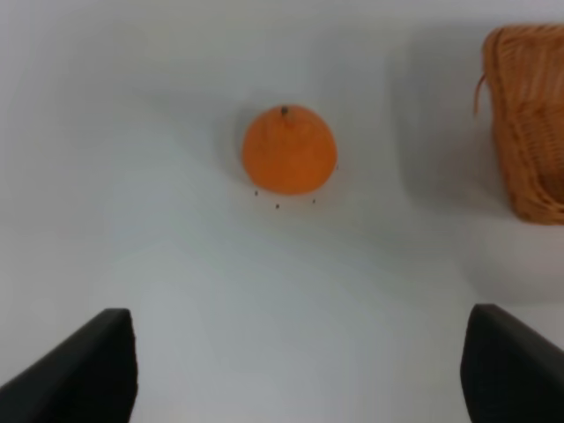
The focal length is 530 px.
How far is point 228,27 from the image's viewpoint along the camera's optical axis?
0.55m

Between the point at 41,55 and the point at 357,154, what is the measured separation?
33.0cm

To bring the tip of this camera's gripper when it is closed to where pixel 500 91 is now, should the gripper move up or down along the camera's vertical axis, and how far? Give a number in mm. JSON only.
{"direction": "up", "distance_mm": 129}

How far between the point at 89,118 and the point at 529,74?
1.334ft

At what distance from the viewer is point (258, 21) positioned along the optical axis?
555 millimetres

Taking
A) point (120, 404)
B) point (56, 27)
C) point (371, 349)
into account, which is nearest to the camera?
point (120, 404)

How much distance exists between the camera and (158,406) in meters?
0.42

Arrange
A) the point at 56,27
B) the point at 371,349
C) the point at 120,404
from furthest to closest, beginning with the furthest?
the point at 56,27 → the point at 371,349 → the point at 120,404

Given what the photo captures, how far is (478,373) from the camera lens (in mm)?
116

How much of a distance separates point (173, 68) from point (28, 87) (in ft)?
0.46

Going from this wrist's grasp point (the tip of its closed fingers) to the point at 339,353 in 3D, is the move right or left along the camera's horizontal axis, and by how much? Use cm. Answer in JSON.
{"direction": "right", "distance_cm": 3.9}

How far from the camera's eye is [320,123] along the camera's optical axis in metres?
0.45

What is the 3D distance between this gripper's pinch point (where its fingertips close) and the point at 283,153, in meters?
0.31

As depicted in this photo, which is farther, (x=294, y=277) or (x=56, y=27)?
(x=56, y=27)

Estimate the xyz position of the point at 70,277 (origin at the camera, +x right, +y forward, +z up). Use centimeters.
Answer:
(-18.3, 45.6, -5.3)

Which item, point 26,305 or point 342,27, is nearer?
point 26,305

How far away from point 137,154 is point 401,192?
0.808 feet

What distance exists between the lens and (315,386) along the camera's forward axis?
0.42m

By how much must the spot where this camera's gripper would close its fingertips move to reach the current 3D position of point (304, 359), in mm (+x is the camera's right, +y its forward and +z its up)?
(11, 309, -86)

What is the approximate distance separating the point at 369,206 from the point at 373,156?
0.05 meters

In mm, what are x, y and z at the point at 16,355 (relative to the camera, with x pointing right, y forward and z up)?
(-217, 434, -113)

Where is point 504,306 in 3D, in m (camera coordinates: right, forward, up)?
(0.181, 0.448, -0.076)

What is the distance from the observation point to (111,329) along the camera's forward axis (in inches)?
4.24

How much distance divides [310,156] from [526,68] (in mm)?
214

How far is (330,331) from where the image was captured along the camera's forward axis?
440 mm

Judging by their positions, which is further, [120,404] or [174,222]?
[174,222]

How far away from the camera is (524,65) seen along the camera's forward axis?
47.7cm
